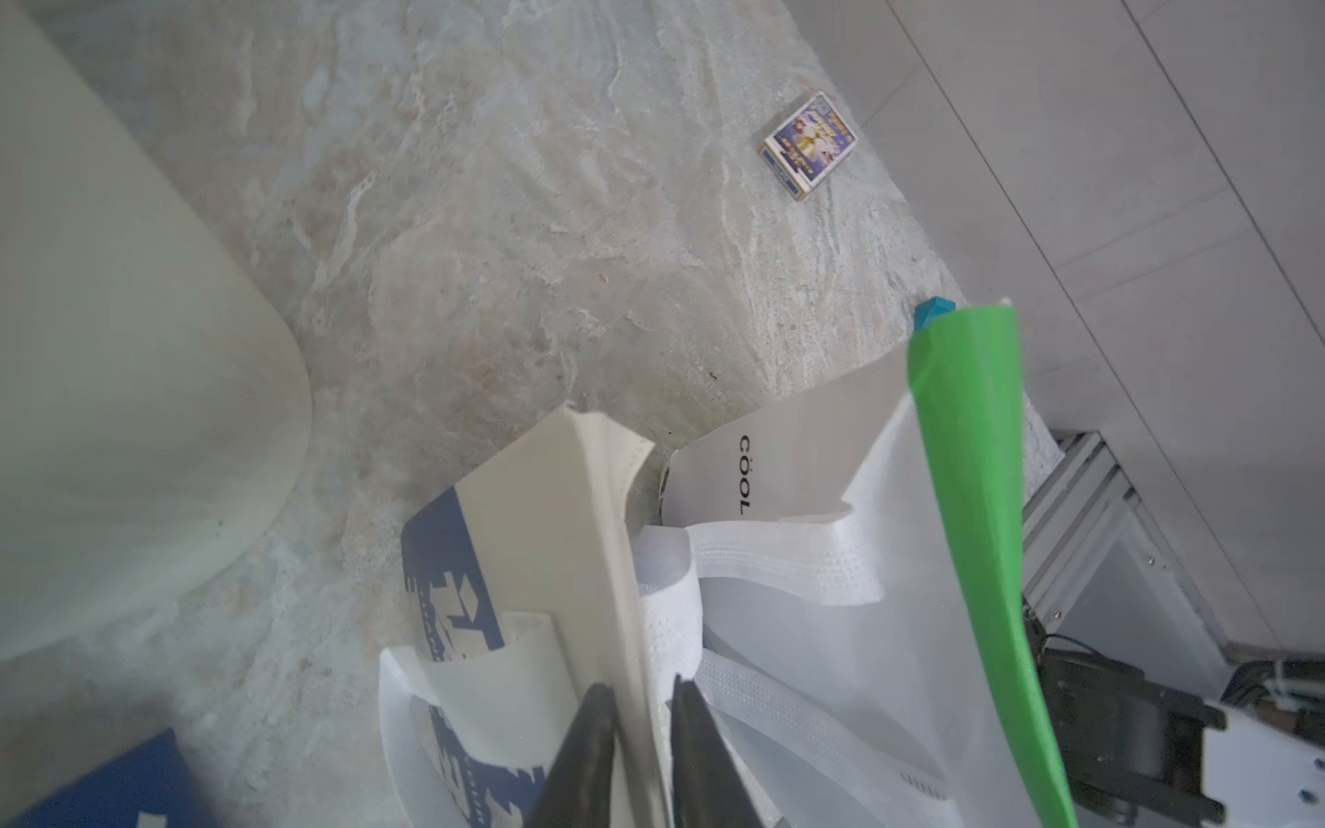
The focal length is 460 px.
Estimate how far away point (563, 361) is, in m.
0.352
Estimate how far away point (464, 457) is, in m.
0.322
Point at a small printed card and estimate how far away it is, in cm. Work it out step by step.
Pixel: (811, 142)
Endpoints: (786, 120), (832, 169)
Size in the image = √((832 - 786)² + (169 - 120)²) = 67 px
Physical size ≈ 6.1 cm
Distance = focal length · physical size / size in the image = 460 · 6.1 / 67 = 41.9 cm
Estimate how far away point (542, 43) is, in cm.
38.6
